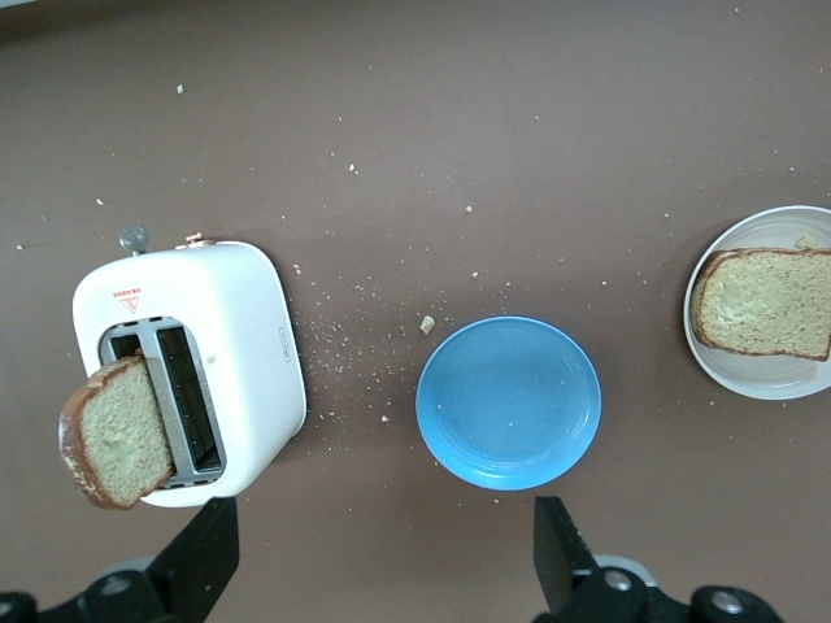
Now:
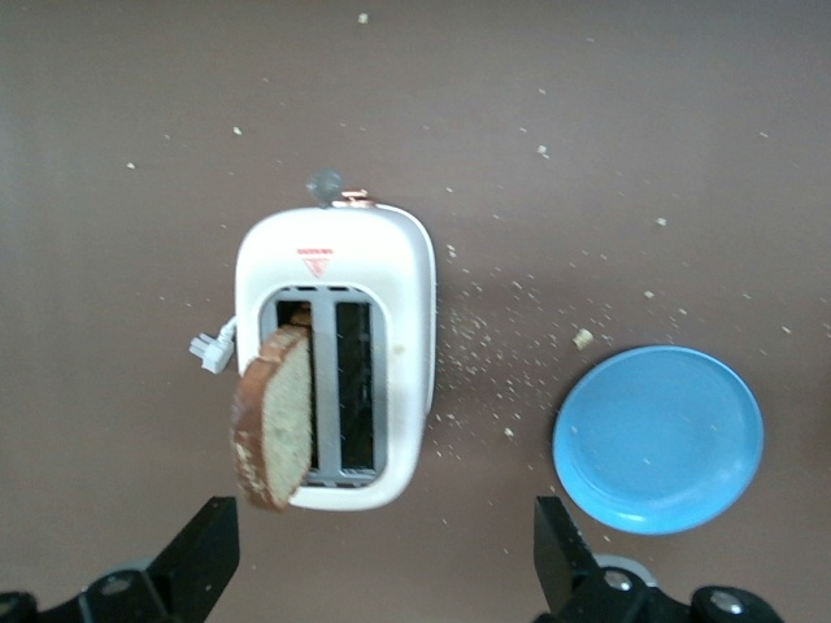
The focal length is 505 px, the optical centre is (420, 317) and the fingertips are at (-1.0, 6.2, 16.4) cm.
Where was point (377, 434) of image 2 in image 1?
[215, 434]
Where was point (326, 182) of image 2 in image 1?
[135, 234]
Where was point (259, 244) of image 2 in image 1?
[84, 295]
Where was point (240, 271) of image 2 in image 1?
[76, 320]
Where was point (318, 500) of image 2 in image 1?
[176, 498]
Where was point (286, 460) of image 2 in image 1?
[127, 466]
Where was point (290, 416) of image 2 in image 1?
[127, 429]
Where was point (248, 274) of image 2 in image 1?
[81, 321]
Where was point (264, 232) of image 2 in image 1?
[87, 285]
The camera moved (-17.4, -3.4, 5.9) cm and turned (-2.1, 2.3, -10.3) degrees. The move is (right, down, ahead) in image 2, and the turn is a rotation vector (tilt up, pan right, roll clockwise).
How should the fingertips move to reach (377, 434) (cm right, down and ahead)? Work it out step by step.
In image 1: (215, 434)
Lens distortion: small
Corrected for the turn = (215, 434) rotated by (2.1, -2.3, 10.3) degrees = (176, 376)
Parallax in x = 176 - 377 = -201 px
Pixels from centre = 176 - 420 = -244 px
Depth = (focal length · move right - pixels from centre · move ahead) / parallax = (505 · (-17.4) - (-244) · 5.9) / (-201) = (-8787 - (-1439.6)) / (-201) = -7347.4 / (-201) = 36.6 cm
Right of the camera = (x - centre x) · depth / focal length = (377 - 420) · 36.6 / 505 = -3.1 cm
Down from the camera = (y - centre y) · depth / focal length = (434 - 317) · 36.6 / 505 = 8.5 cm
From the fingertips = (right, down, depth) - fingertips = (-3.1, 8.5, 36.6) - (-1.0, 6.2, 16.4) = (-2.1, 2.3, 20.2) cm
Between the fingers? no
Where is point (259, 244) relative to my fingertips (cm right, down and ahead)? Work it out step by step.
In image 1: (84, 295)
Lens distortion: small
Corrected for the turn = (84, 295) rotated by (2.1, -2.3, 10.3) degrees = (64, 212)
Parallax in x = 64 - 259 = -195 px
Pixels from centre = 64 - 420 = -356 px
Depth = (focal length · move right - pixels from centre · move ahead) / parallax = (505 · (-17.4) - (-356) · 5.9) / (-195) = (-8787 - (-2100.4)) / (-195) = -6686.6 / (-195) = 34.3 cm
Right of the camera = (x - centre x) · depth / focal length = (259 - 420) · 34.3 / 505 = -10.9 cm
Down from the camera = (y - centre y) · depth / focal length = (244 - 317) · 34.3 / 505 = -5.0 cm
From the fingertips = (right, down, depth) - fingertips = (-10.9, -5.0, 34.3) - (-1.0, 6.2, 16.4) = (-9.9, -11.2, 17.9) cm
Between the fingers? no
